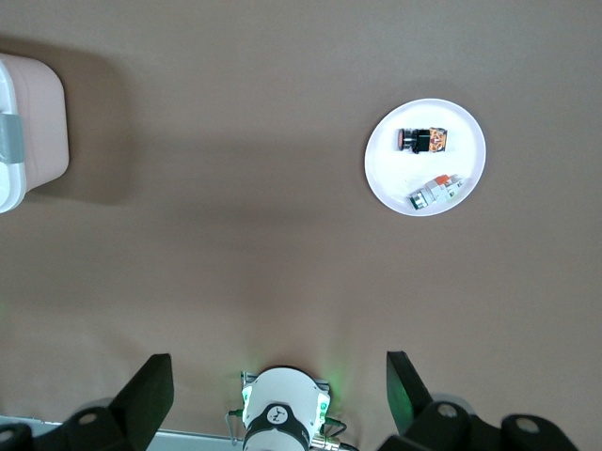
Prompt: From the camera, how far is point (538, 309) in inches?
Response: I'd estimate 25.7 inches.

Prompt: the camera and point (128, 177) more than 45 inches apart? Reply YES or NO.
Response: NO

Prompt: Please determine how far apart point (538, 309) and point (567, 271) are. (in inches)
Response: They're about 3.4 inches apart.

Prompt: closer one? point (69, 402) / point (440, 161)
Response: That would be point (440, 161).

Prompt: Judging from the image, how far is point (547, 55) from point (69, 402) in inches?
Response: approx 46.6 inches

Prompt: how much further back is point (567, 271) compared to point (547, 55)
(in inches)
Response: by 4.2 inches

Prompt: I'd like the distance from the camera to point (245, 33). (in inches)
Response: Point (245, 33) sits about 21.5 inches away.

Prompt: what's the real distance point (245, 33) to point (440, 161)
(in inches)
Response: Roughly 14.2 inches.

